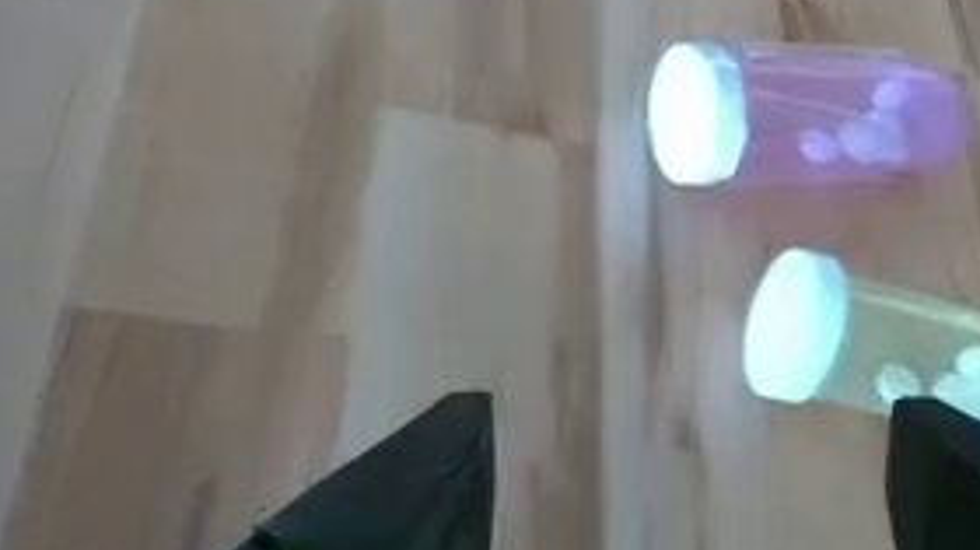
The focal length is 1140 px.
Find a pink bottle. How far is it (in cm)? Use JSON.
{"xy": [806, 113], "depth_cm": 21.6}
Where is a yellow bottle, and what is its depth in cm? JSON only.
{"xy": [918, 348], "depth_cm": 20.1}
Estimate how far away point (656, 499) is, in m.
0.19
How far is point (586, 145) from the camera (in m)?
0.22
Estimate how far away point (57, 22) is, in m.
0.20
